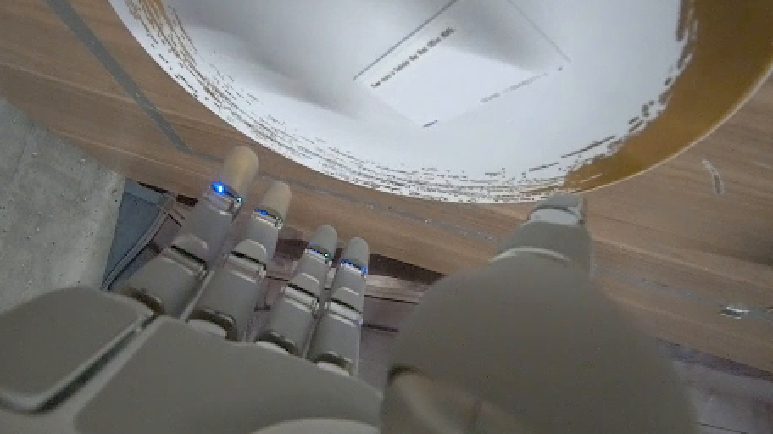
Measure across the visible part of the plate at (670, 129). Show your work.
Actual size ≈ 26.0 cm
Edges: (166, 72), (768, 72)
Size in the image = 768 − 166 = 602 px
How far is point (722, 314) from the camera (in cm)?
38.9
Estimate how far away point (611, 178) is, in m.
0.19
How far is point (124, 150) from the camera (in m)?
0.50
